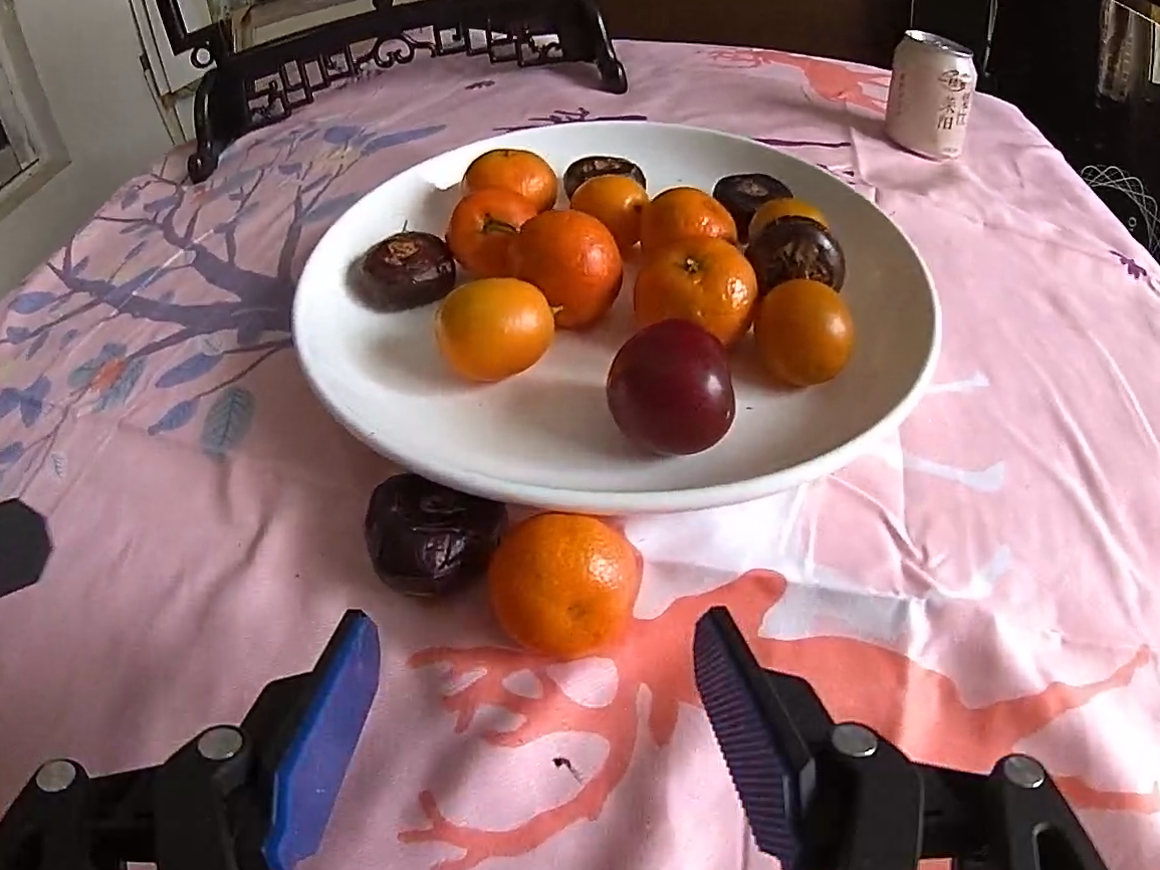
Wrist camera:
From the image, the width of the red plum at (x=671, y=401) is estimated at 4 cm.
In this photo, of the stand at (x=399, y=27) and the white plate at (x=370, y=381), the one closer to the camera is the white plate.
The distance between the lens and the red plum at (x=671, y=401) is 17 cm.
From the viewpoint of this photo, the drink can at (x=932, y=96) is 31 cm away.
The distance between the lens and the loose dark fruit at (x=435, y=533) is 17 cm.
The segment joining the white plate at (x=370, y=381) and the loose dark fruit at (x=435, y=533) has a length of 8 cm.
